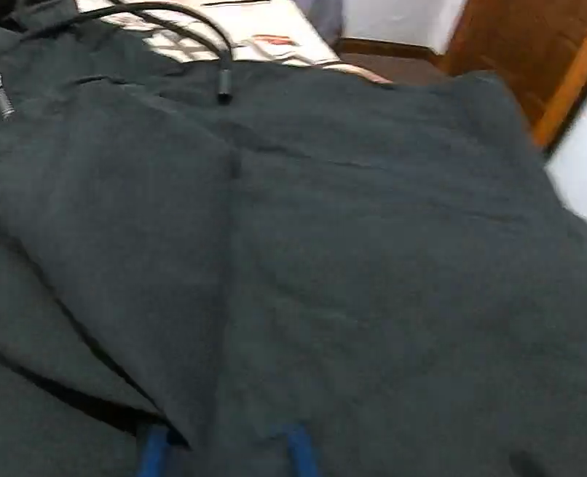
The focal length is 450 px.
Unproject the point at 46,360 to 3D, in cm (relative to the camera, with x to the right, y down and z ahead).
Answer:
(-7.4, 3.5, 11.5)

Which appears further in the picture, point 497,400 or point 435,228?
point 435,228

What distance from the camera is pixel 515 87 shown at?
1.750 m

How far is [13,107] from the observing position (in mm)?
223

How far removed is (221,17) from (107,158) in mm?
520

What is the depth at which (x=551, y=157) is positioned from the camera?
1.149 meters

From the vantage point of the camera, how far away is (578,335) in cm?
15.6

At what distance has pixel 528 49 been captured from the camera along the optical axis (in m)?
1.631

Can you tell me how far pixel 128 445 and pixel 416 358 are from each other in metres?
0.098

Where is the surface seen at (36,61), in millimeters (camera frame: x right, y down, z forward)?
(-154, -120, 234)

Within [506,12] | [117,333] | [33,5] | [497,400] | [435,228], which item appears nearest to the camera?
[117,333]

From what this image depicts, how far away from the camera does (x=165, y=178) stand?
0.518 feet

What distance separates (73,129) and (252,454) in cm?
12.9

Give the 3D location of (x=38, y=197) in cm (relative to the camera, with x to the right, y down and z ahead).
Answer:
(-7.8, -1.6, 12.3)

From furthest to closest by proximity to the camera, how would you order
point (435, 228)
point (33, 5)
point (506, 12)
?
point (506, 12)
point (33, 5)
point (435, 228)

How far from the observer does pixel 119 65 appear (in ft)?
0.839

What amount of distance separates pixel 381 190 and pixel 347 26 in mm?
1864

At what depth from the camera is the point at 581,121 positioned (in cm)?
103.0

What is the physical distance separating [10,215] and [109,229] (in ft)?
0.108

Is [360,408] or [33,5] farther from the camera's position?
[33,5]

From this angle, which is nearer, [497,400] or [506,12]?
[497,400]

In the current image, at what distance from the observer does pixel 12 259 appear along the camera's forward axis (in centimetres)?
12.5

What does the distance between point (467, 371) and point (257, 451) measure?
77 mm
